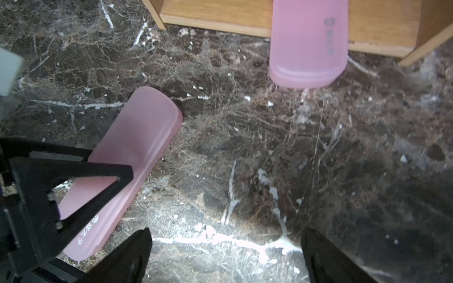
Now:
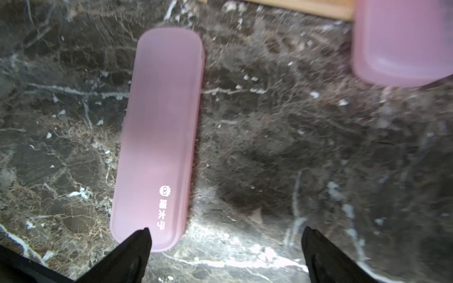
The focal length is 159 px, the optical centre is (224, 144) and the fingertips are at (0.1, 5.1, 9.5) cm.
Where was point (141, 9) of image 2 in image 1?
[116, 38]
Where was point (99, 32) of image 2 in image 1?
[85, 58]
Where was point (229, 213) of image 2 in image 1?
[178, 197]
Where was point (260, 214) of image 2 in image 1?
[203, 197]
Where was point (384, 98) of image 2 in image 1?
[303, 98]
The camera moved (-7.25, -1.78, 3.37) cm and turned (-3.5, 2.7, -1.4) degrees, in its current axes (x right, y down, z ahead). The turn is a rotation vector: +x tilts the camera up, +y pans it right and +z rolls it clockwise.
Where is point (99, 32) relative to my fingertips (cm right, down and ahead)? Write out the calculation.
In image 1: (85, 58)
Lens distortion: small
Corrected for the turn = (85, 58) rotated by (3.5, -2.7, 1.4) degrees = (68, 37)
Disparity in x = 68 - 99 = -31 px
Pixels from centre = 68 - 224 = -156 px
Depth = (focal length · move right - pixels from centre · move ahead) / disparity = (159 · (-7.25) - (-156) · 3.37) / (-31) = (-1152.75 - (-525.72)) / (-31) = -627.03 / (-31) = 20.2 cm
Right of the camera ≈ -15.9 cm
Down from the camera ≈ -13.3 cm
Offset = (right, down, depth) - fingertips = (-15.9, -13.3, 20.2) - (0.1, 5.1, 9.5) = (-16.0, -18.4, 10.7) cm
If I closed now, would that point be between the fingertips? no
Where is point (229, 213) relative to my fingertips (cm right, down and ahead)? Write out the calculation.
In image 1: (178, 197)
Lens distortion: small
Corrected for the turn = (178, 197) rotated by (3.5, -2.7, 1.4) degrees = (170, 186)
Disparity in x = 170 - 229 = -59 px
Pixels from centre = 170 - 224 = -54 px
Depth = (focal length · move right - pixels from centre · move ahead) / disparity = (159 · (-7.25) - (-54) · 3.37) / (-59) = (-1152.75 - (-181.98)) / (-59) = -970.77 / (-59) = 16.5 cm
Right of the camera ≈ 0.5 cm
Down from the camera ≈ 6.7 cm
Offset = (right, down, depth) - fingertips = (0.5, 6.7, 16.5) - (0.1, 5.1, 9.5) = (0.4, 1.6, 7.0) cm
If I closed now, would that point be between the fingertips? no
